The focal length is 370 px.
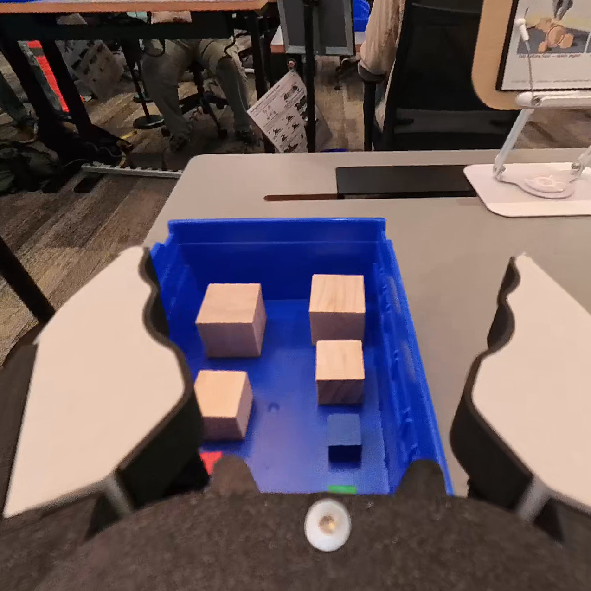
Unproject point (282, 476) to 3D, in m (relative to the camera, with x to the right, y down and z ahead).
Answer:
(-0.007, 0.135, 0.295)

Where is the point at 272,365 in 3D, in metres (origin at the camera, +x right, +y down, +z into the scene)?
(-0.020, 0.065, 0.365)

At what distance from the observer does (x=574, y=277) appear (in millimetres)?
418

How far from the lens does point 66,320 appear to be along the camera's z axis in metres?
0.093

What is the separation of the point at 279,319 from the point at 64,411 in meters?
0.332

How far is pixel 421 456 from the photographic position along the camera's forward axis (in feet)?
0.708

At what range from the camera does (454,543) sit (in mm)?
49

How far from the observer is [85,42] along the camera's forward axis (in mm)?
2234

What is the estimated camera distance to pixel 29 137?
2.790 m

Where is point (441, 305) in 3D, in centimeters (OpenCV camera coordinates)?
(16.5, 1.0, 40.4)

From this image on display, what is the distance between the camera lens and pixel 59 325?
9.1 cm

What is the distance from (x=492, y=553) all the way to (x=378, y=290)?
311 millimetres

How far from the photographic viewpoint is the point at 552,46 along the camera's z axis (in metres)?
0.400

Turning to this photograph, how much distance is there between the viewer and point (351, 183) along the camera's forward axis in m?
0.609
